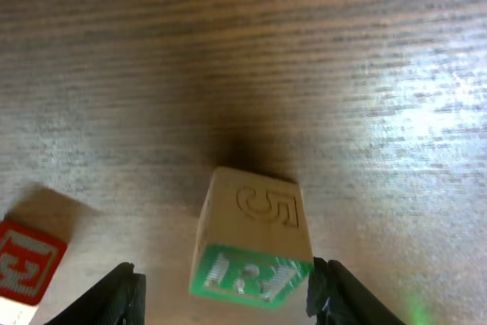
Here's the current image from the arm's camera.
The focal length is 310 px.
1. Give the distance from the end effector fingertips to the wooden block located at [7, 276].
8.3 cm.
